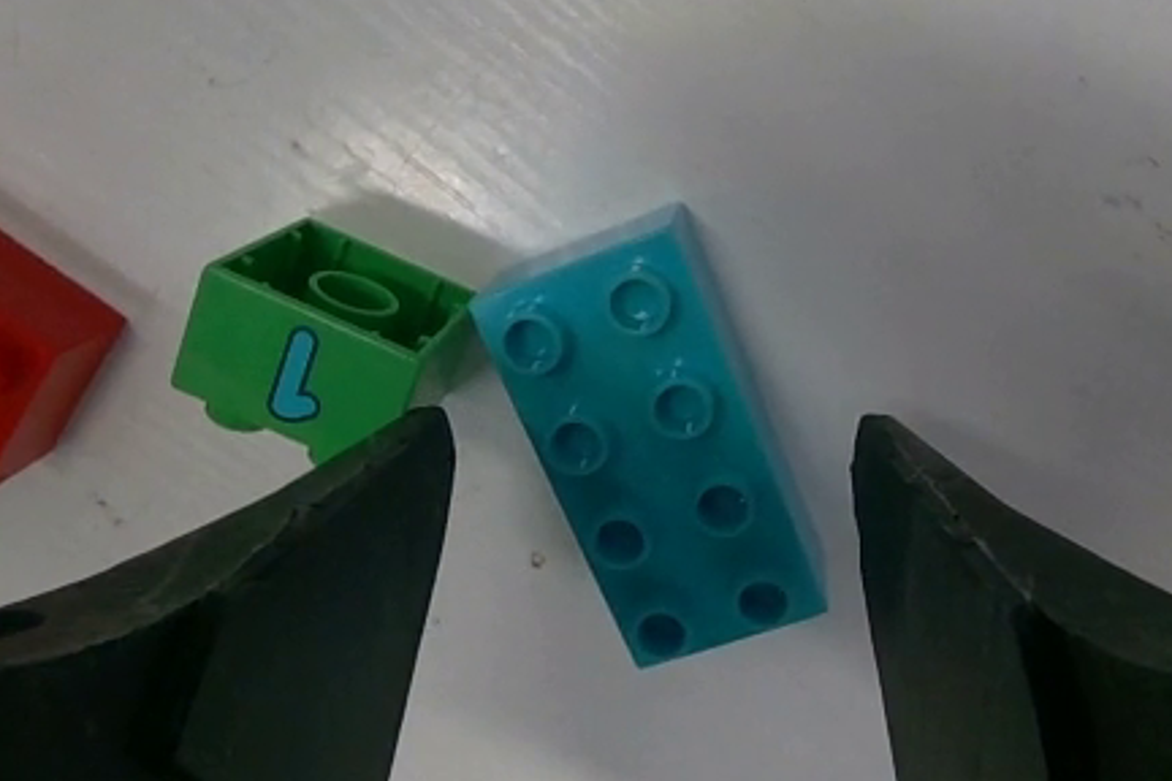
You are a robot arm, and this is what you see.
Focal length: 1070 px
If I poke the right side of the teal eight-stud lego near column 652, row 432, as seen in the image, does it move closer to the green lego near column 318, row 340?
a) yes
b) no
a) yes
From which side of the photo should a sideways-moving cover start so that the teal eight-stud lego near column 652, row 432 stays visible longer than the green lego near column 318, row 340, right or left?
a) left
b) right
a) left
